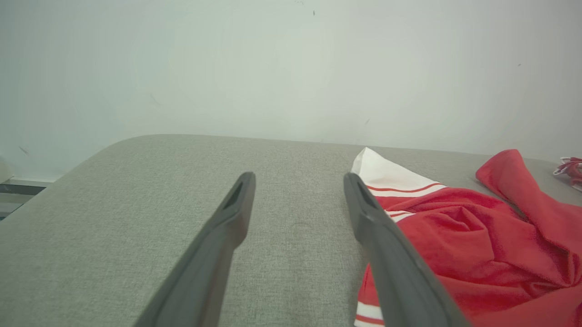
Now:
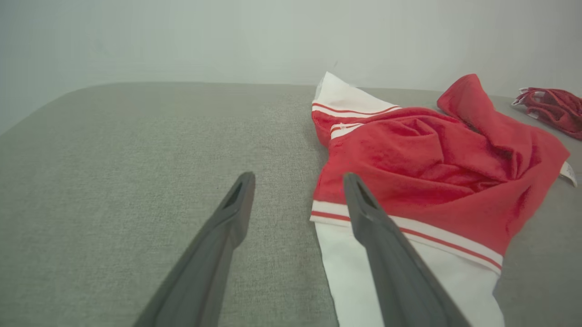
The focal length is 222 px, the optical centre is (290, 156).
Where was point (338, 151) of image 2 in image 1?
hidden
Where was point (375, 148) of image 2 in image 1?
[424, 245]
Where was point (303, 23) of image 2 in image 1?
[336, 84]
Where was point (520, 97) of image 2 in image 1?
[562, 167]
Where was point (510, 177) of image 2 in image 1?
[567, 280]
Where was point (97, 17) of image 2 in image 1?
[150, 72]
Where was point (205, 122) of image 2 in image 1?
hidden
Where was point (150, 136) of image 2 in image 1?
[192, 201]
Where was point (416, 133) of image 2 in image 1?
[465, 228]
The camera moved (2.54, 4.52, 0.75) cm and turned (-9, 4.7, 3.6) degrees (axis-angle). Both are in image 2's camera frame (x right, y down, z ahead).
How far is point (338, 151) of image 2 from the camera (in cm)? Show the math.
Match in image 1: hidden, so can't triangulate
Depth by eye: about 19.4 cm
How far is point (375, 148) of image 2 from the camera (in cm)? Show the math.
Match in image 1: (424, 245)
Lens distortion: small
With the camera's turn undone = (424, 245) rotated by (9, -4.7, -3.6) degrees = (399, 197)
Disparity in y = 197 - 148 = 49 px
Pixels from centre = 197 - 156 = 41 px
Depth = (focal length * move down - pixels from centre * move ahead) / disparity = (222 * 4.52 - 41 * 0.75) / 49 = (1003.44 - 30.75) / 49 = 972.69 / 49 = 19.9 cm
